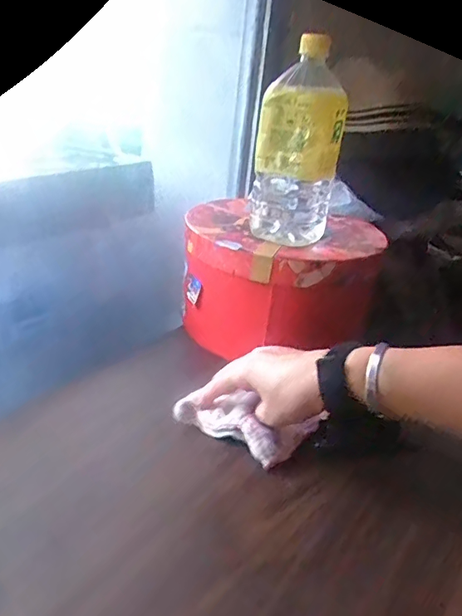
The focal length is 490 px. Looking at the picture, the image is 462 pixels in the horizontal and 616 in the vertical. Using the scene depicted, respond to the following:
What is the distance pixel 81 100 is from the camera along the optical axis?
113.0 cm

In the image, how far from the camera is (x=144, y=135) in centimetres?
103.6

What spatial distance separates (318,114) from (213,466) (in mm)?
385

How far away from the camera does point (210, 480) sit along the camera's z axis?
0.463 m

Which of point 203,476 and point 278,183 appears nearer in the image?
point 203,476

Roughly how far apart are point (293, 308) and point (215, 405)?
0.508ft

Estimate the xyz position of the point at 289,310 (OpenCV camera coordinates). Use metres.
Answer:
(0.071, 0.003, 0.588)

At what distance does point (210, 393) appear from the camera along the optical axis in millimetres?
490

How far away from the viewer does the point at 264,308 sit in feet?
1.897

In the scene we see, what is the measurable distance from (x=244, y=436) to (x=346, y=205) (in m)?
0.469

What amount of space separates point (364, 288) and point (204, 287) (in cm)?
20.2

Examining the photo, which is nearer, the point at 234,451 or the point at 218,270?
the point at 234,451

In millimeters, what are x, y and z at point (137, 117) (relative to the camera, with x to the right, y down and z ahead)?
(-202, -413, 1051)

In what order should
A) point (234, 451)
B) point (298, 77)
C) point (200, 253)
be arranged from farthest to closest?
point (200, 253) → point (298, 77) → point (234, 451)

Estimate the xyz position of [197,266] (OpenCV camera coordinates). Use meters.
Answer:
(-0.043, -0.052, 0.616)

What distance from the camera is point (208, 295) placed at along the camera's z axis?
2.019 feet

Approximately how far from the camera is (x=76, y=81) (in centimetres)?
116.2

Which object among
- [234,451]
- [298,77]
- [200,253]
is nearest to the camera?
[234,451]

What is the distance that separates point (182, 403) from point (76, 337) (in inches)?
12.50

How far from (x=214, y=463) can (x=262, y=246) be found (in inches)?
9.94

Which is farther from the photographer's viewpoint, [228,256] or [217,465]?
[228,256]

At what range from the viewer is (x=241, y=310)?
594 mm

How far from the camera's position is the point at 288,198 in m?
0.580
